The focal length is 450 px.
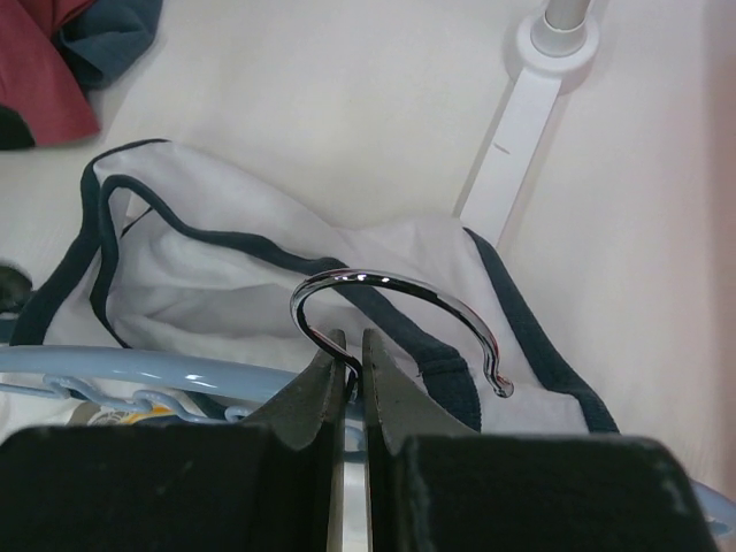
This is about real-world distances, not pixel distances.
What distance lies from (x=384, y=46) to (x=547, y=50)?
12.0cm

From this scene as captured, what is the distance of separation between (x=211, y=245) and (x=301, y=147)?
0.109 metres

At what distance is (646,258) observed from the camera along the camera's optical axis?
11.63 inches

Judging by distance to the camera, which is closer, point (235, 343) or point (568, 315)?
point (235, 343)

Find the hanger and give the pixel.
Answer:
(150, 370)

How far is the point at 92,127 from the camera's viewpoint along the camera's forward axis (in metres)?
0.345

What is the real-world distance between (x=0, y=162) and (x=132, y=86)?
0.399 feet

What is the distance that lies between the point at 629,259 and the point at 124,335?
1.046 feet

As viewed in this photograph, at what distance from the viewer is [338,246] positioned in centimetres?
26.4

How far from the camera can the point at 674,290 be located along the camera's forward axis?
29.0cm

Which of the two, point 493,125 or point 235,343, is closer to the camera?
point 235,343

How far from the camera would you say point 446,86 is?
1.095 ft

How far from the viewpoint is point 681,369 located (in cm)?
28.0

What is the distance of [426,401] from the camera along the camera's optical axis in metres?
0.090

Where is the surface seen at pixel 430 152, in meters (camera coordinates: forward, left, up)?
(0.324, -0.045, 0.092)

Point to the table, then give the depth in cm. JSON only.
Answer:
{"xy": [288, 92], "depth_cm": 34.5}

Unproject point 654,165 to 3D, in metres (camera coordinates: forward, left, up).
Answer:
(0.307, -0.198, 0.079)

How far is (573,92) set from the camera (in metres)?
0.323

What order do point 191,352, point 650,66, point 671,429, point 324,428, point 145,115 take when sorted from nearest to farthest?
1. point 324,428
2. point 191,352
3. point 671,429
4. point 650,66
5. point 145,115
